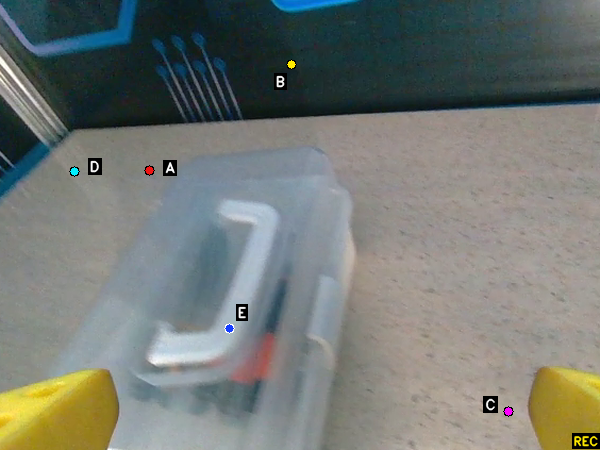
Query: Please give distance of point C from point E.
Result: It's about 7.8 in.
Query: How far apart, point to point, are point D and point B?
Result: About 15.8 in apart.
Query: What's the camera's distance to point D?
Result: The depth is 27.7 in.
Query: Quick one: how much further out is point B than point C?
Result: Point B is farther by 12.5 in.
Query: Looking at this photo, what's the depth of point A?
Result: Somewhere near 25.1 in.
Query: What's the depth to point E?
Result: Roughly 9.5 in from the viewpoint.
